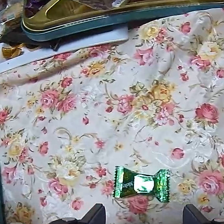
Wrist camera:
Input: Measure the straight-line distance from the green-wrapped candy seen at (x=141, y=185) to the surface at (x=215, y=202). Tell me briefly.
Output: My estimate is 81 mm.
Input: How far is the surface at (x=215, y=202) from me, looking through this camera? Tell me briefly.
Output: It's roughly 220 mm from the lens.
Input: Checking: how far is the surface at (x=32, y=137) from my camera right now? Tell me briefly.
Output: Roughly 304 mm.
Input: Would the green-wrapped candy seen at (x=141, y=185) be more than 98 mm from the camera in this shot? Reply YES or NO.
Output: YES
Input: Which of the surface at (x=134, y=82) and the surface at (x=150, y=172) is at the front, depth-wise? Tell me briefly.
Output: Going with the surface at (x=150, y=172).
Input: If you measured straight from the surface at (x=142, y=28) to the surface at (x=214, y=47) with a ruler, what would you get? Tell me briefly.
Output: roughly 96 mm
